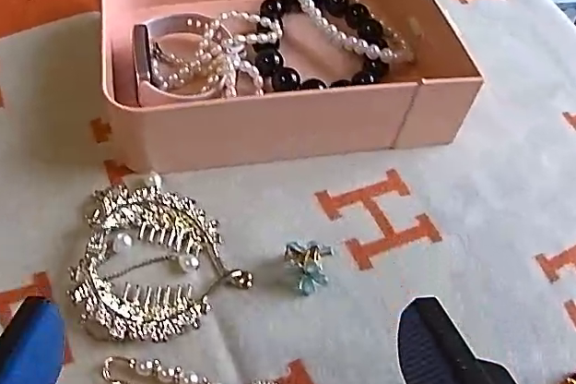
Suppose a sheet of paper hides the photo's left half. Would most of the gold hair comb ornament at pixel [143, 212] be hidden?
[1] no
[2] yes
[2] yes
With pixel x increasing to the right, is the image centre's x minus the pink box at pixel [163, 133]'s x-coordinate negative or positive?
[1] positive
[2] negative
[1] positive
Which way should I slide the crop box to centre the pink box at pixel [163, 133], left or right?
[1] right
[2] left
[2] left
